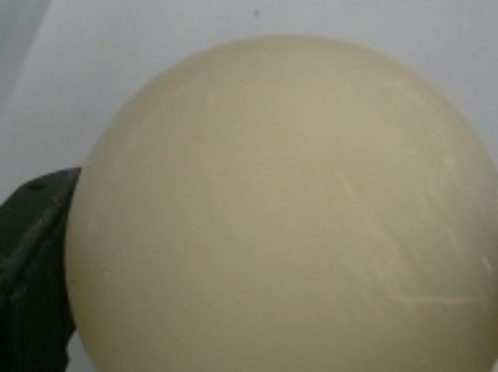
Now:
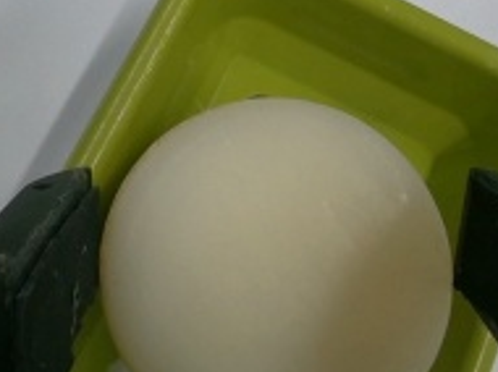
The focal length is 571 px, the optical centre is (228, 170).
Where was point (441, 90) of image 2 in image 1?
out of view
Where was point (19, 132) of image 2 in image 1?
out of view
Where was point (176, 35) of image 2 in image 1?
out of view
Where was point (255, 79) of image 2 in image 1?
out of view
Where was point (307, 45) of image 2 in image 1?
out of view
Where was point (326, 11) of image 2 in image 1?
out of view
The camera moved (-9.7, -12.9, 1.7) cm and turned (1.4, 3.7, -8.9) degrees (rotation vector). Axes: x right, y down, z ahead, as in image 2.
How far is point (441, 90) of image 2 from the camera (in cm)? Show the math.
In image 1: out of view, so can't triangulate
Depth ≈ 13.8 cm
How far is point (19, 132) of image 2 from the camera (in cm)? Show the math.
In image 1: out of view, so can't triangulate
Depth ≈ 14.8 cm
